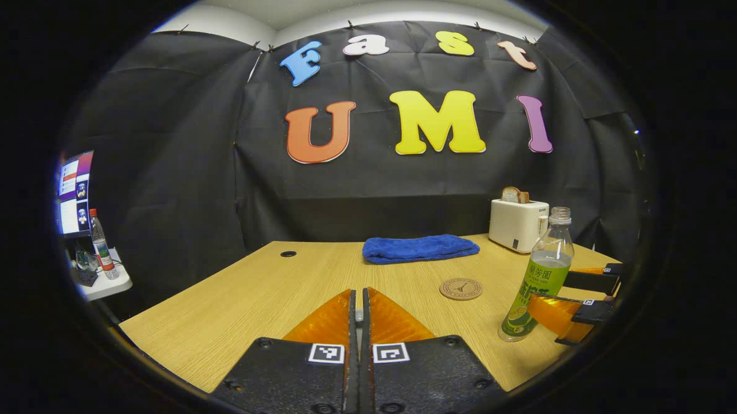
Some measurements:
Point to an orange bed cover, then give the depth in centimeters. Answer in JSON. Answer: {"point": null, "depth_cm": null}
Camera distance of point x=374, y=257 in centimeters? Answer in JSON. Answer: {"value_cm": 51.5}
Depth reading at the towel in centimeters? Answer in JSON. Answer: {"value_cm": 53.4}
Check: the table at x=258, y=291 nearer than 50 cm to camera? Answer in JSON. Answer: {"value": true}
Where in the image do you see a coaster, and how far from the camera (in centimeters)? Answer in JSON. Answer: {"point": [461, 288], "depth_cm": 33.0}
